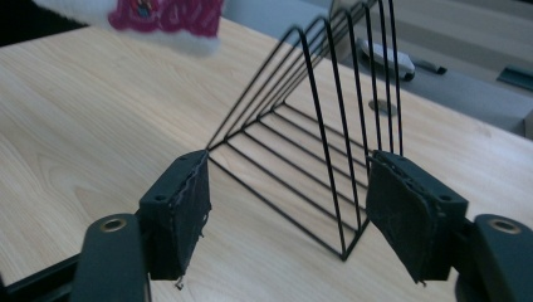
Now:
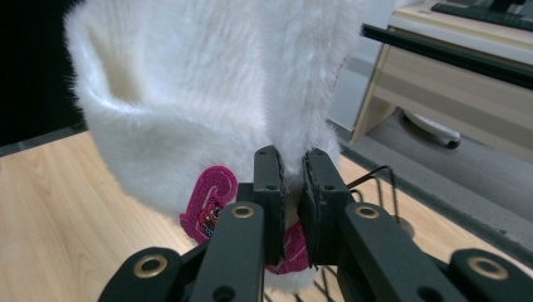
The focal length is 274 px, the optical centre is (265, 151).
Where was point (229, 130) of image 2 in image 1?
out of view
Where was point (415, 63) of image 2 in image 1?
out of view
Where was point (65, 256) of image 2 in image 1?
[19, 157]
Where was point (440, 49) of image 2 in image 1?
out of view
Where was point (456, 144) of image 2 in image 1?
[412, 76]
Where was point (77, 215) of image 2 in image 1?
[25, 120]
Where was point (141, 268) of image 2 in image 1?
on the gripper
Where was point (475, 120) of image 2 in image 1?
[431, 42]
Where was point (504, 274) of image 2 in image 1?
on the gripper
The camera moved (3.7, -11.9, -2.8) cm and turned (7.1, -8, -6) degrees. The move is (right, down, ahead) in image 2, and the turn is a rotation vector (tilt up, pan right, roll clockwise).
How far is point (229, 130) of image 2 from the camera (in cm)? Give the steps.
Same point in image 1: out of view, so can't triangulate
Depth ≈ 11.8 cm
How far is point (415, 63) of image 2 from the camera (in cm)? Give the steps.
Same point in image 1: out of view, so can't triangulate
Depth ≈ 127.4 cm
